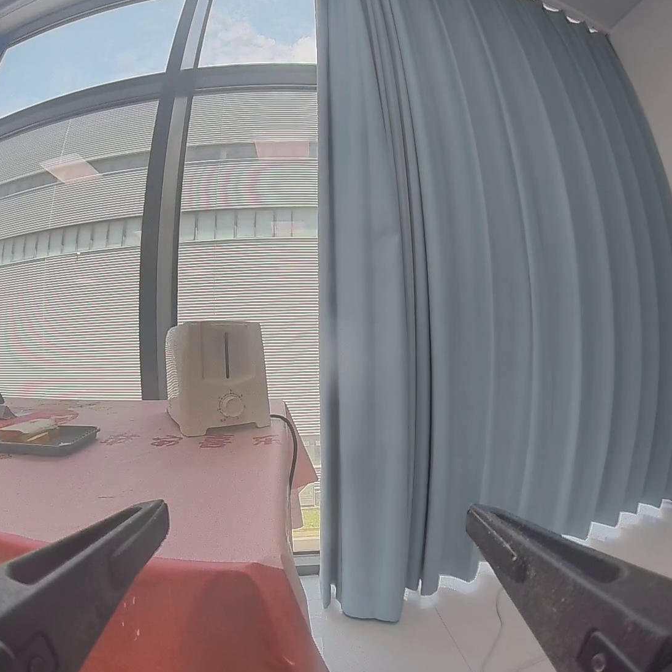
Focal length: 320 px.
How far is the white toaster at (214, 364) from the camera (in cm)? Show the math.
True span ≈ 15.2 cm
Edge pixels: (210, 320), (220, 427)
Span in pixels = √((220 − 210)² + (427 − 320)²) = 107 px
Depth = focal length × true span / span in pixels = 320 × 15.2 / 107 = 45.5 cm
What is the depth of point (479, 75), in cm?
89.2
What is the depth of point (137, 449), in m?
0.36
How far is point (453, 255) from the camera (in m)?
0.91
